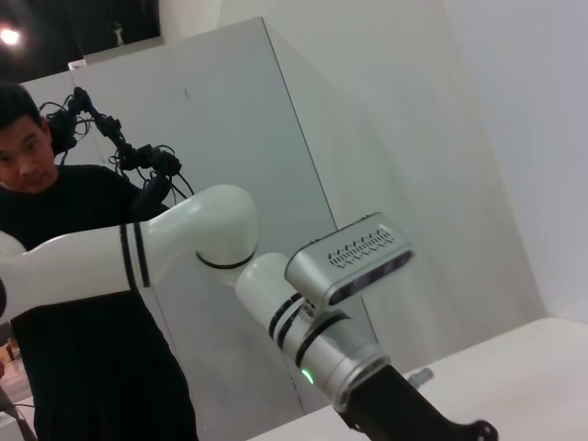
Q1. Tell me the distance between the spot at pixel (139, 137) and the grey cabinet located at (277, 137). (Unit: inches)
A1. Approximately 19.5 inches

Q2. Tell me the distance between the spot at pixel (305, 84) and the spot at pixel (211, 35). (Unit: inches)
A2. Approximately 15.6 inches

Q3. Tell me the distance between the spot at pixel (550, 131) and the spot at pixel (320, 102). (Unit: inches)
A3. Approximately 47.9 inches

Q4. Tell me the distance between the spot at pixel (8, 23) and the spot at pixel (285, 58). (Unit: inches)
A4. Approximately 160.9 inches

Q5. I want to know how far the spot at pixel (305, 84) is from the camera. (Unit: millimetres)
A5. Approximately 1956 millimetres

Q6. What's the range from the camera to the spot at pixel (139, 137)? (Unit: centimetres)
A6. Approximately 196.4 centimetres

